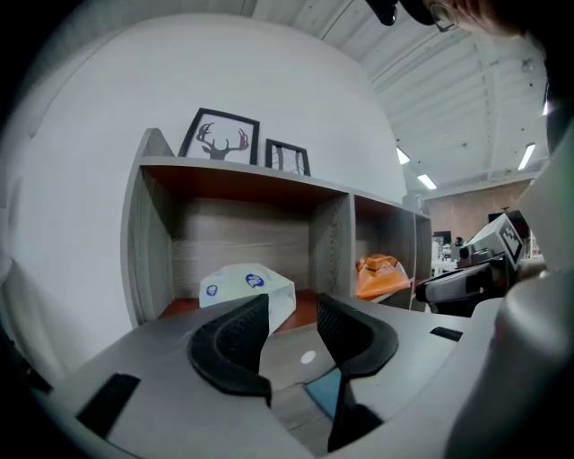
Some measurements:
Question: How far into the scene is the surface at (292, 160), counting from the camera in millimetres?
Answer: 309 millimeters.

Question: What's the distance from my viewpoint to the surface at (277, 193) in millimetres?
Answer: 221 millimeters.

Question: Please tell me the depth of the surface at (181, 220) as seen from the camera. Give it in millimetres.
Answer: 218 millimeters.

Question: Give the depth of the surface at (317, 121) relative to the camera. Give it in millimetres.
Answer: 369 millimeters.

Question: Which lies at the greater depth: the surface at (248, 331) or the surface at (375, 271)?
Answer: The surface at (375, 271).

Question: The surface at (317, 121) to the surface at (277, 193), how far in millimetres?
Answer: 344 millimeters.

